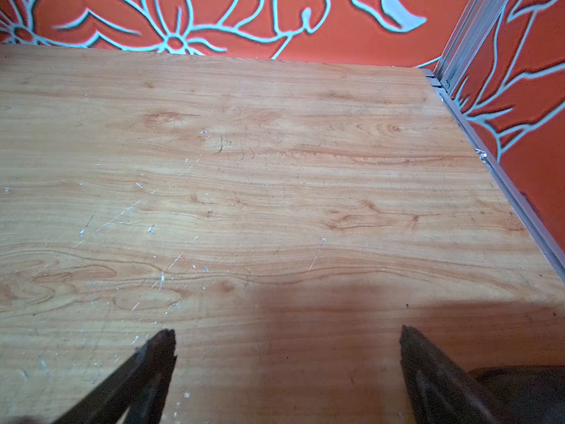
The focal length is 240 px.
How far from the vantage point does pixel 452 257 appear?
19.0cm

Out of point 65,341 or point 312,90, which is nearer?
point 65,341

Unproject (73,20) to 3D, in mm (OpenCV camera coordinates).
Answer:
(-334, -286, 381)

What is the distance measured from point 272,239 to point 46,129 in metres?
0.27

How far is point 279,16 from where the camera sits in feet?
1.24

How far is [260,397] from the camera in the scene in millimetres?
138

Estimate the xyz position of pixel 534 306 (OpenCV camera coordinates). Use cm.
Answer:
(18.5, 6.5, 17.0)

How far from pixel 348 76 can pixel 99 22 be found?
407mm

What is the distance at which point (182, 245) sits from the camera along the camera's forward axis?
18.8 cm

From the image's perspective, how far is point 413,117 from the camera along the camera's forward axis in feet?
0.99

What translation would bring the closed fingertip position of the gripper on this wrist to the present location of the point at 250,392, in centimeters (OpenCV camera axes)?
(-2.1, 4.8, 4.3)

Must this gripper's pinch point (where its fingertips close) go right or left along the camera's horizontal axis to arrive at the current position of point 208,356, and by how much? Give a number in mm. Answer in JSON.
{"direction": "left", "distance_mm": 48}

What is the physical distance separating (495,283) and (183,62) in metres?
0.44

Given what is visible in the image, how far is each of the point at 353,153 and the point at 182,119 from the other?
0.20m

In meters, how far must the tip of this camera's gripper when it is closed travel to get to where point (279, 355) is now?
0.06

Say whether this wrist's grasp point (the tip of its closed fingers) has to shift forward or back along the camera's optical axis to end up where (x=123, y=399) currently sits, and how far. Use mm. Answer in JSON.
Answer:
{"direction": "back", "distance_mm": 26}

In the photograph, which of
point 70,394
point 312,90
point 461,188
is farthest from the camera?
point 312,90

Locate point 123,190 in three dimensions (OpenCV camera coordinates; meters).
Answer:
(-0.142, -0.018, 0.215)

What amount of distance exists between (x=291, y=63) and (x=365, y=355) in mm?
369

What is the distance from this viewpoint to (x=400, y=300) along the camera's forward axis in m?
0.17

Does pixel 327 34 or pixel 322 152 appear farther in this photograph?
pixel 327 34

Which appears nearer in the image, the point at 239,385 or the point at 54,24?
the point at 239,385

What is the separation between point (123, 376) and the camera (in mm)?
72

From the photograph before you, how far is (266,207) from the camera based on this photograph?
210 millimetres

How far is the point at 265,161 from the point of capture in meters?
0.24

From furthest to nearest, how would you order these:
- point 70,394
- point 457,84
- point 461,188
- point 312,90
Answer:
point 457,84, point 312,90, point 461,188, point 70,394

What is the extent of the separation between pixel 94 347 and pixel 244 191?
143 mm
